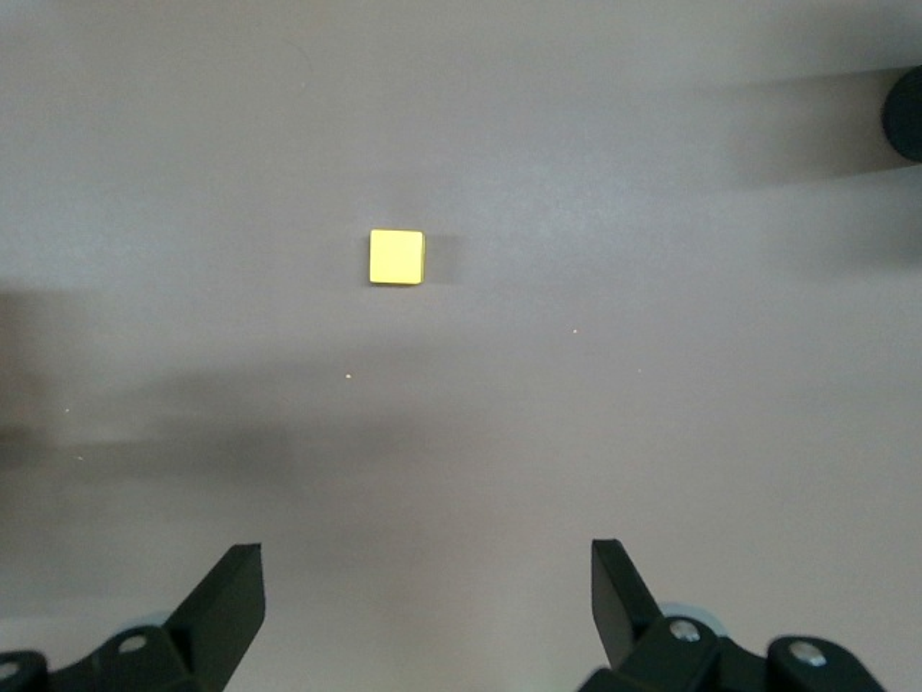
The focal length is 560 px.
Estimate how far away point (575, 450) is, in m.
0.61
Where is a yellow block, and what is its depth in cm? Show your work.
Pixel: (398, 251)
Opposite edges: (370, 256), (424, 256)
Size in the image = 424 - 370 = 54 px
True size ≈ 5.1 cm
Depth = focal length * true size / size in the image = 560 * 5.1 / 54 = 52.9 cm
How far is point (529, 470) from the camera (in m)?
0.61
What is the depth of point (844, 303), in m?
0.58
